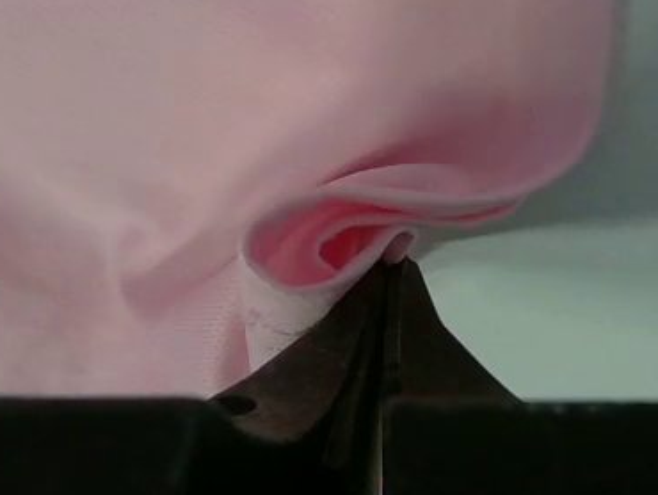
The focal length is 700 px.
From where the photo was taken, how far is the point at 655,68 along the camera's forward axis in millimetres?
105

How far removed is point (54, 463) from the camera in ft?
0.114

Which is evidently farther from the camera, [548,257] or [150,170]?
[150,170]

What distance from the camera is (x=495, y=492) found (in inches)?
1.24

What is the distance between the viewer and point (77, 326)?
22.6 centimetres

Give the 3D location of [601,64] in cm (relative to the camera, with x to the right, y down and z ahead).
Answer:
(4.4, -3.0, 10.8)

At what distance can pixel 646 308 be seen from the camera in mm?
145

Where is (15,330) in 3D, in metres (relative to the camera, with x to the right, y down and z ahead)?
(-0.098, 0.026, 0.237)

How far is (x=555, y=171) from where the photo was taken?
0.410 ft

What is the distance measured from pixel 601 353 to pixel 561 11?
0.292 feet

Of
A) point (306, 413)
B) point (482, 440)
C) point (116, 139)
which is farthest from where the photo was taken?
point (116, 139)

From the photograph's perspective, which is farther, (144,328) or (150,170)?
(144,328)

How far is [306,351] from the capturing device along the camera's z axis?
96 mm

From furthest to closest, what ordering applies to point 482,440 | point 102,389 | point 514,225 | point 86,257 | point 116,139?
point 102,389 → point 86,257 → point 116,139 → point 514,225 → point 482,440

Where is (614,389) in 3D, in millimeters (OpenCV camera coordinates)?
(71, 35, 169)

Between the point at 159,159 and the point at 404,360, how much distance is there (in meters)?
0.093

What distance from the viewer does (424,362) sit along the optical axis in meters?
0.090

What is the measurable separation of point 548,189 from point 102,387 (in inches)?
6.72

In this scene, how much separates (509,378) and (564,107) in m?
0.087

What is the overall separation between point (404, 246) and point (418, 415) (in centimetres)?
11.7

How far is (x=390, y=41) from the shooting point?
0.118 m

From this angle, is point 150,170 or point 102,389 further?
point 102,389
